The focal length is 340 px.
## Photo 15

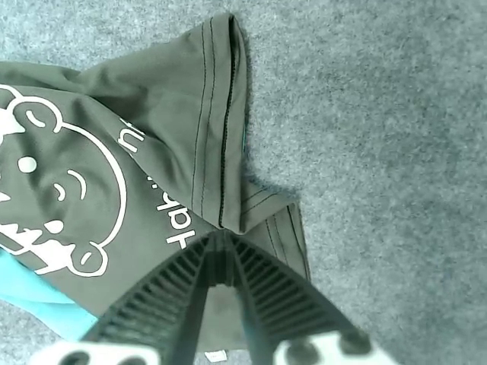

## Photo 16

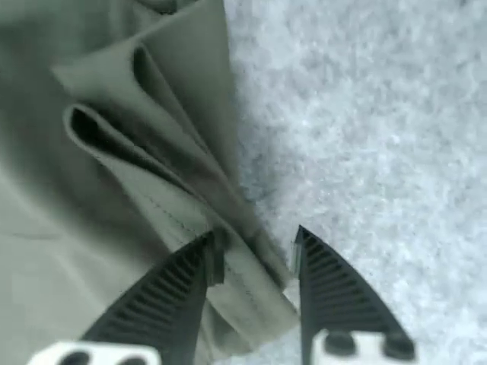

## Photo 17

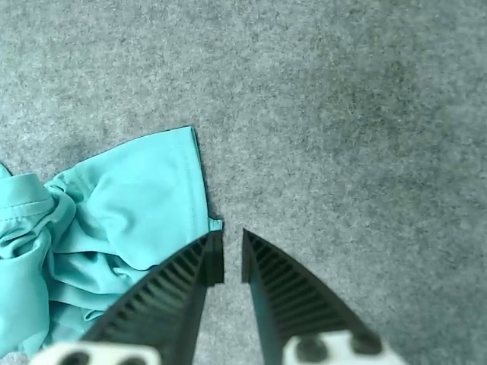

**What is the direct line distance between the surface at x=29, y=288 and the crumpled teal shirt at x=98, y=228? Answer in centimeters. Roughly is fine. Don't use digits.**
six centimetres

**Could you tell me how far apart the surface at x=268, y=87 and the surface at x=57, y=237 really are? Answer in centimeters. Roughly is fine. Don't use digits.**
nineteen centimetres

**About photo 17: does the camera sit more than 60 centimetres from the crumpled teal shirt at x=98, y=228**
no

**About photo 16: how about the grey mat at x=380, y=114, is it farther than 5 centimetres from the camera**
yes

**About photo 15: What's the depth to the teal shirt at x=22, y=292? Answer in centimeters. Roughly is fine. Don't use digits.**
twenty-four centimetres

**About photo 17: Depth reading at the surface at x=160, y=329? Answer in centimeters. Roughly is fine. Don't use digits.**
eight centimetres

